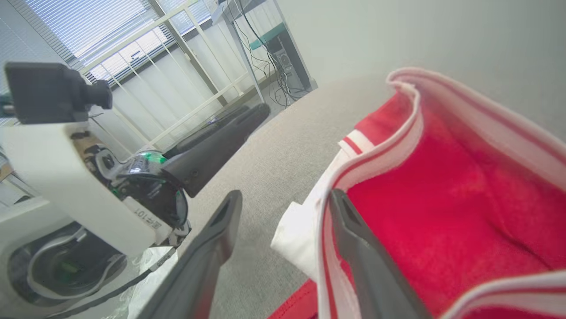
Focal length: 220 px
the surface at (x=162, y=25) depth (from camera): 82.0 in
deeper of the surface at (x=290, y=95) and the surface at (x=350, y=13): the surface at (x=290, y=95)
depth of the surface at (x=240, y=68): 98.2 in
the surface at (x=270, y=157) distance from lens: 15.9 in
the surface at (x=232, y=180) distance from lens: 16.7 in
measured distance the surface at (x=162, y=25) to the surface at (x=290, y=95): 59.1 in
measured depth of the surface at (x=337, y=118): 15.0 in
